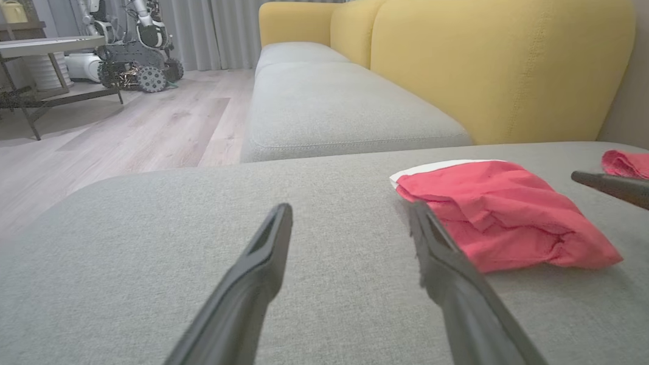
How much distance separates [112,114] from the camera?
199.4 centimetres

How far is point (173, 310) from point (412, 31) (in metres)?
1.179

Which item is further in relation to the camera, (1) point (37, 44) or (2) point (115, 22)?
(2) point (115, 22)

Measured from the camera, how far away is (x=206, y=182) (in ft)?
1.402

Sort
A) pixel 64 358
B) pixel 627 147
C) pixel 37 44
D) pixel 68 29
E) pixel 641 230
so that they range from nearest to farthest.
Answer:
pixel 64 358
pixel 641 230
pixel 627 147
pixel 37 44
pixel 68 29

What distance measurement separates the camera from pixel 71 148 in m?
1.507

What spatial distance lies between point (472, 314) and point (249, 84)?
9.843ft

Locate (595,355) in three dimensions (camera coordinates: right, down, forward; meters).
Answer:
(0.196, 0.127, 0.191)

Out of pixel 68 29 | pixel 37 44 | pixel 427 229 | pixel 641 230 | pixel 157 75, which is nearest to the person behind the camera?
pixel 427 229

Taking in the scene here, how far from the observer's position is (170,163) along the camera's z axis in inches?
52.90

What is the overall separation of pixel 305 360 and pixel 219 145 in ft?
4.779

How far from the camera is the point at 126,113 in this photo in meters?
2.020

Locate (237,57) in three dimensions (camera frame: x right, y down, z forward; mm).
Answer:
(-992, -1434, 3488)

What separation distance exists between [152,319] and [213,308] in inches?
8.39

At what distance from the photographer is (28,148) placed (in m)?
1.520

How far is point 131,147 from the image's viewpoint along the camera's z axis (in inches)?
59.35

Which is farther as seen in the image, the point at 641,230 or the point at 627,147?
the point at 627,147

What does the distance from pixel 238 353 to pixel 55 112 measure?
8.961 ft

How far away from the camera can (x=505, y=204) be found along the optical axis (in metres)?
0.232

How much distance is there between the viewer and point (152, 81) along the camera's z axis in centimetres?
252.7

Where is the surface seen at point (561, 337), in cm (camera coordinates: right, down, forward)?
(17.7, 11.7, 20.3)

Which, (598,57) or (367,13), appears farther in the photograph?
(367,13)

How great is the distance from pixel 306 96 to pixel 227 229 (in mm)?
620
